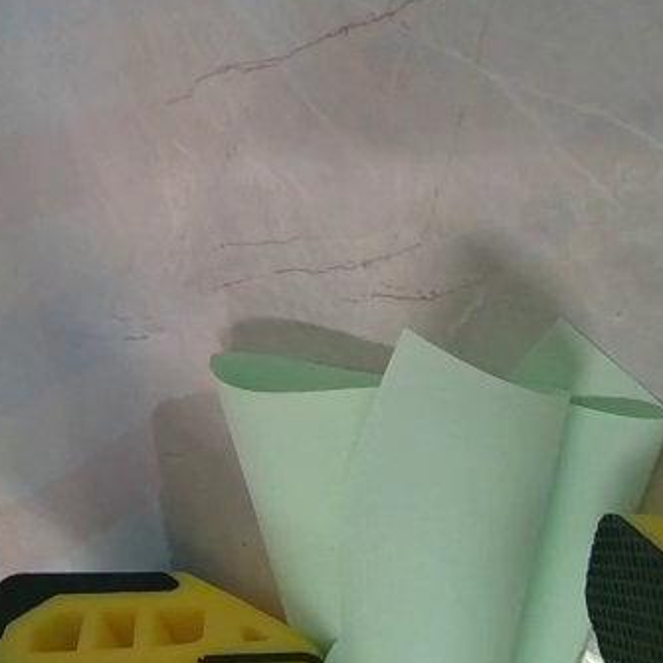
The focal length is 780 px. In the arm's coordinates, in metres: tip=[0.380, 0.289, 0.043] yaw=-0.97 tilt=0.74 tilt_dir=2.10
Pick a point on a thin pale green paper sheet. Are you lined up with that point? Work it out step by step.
Thin pale green paper sheet: pixel (466, 517)
Going straight down, the gripper lands at: (391, 473)
Gap right in the picture ~ 0.011 m
Gap up in the picture ~ -0.002 m
Picture right, in the arm's axes = (cos(yaw), sin(yaw)) = (cos(-0.97), sin(-0.97)) = (0.565, -0.825)
Picture up, in the arm's axes = (-sin(yaw), cos(yaw)) = (0.825, 0.565)
Move = gap right * picture right + gap up * picture up = 0.011 * (0.565, -0.825) + (-0.002) * (0.825, 0.565) = (0.005, -0.010) m
Goal = tip + move = (0.380, 0.289) + (0.005, -0.010) = (0.385, 0.279) m
Length of the move = sqrt(0.005**2 + (-0.010)**2) = 0.011 m
Lined up (within 0.02 m)? 0.011 < 0.02, so yes
